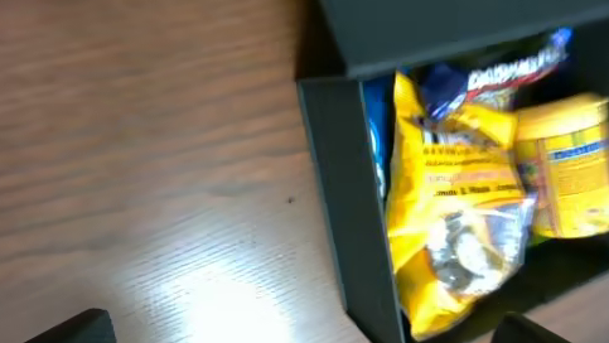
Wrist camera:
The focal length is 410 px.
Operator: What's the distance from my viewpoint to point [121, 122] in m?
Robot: 0.236
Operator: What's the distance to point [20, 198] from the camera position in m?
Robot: 0.225
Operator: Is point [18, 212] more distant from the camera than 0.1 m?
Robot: Yes
